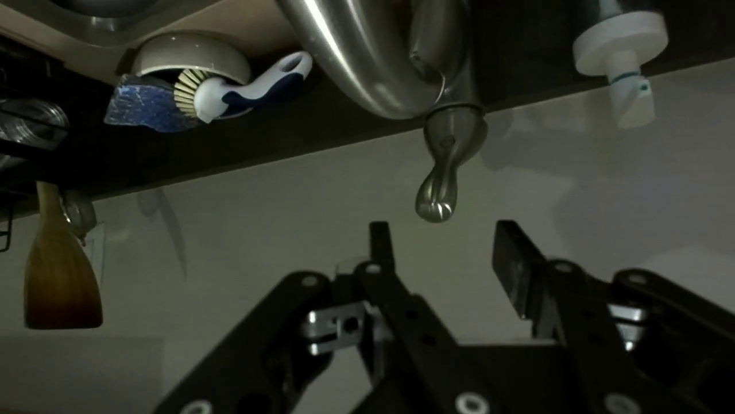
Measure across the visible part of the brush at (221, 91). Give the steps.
Actual size ≈ 14.5 cm
Edges: (174, 99), (304, 79)
Size in the image = √((304 - 174)² + (99 - 79)²) = 132 px
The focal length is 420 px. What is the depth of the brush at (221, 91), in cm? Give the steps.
Depth = focal length × actual size / size in the image = 420 × 14.5 / 132 = 46.1 cm
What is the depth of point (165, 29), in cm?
42.7
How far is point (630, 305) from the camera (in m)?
0.115
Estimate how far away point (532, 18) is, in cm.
39.4
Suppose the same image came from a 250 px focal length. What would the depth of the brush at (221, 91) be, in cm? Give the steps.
Depth = focal length × actual size / size in the image = 250 × 14.5 / 132 = 27.5 cm
